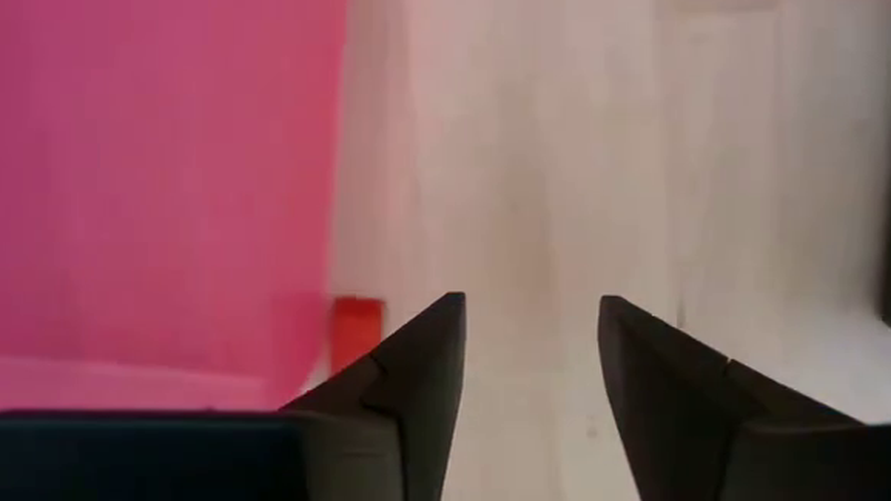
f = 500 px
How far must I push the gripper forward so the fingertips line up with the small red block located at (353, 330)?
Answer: 82 mm
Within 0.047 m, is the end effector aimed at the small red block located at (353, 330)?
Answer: no
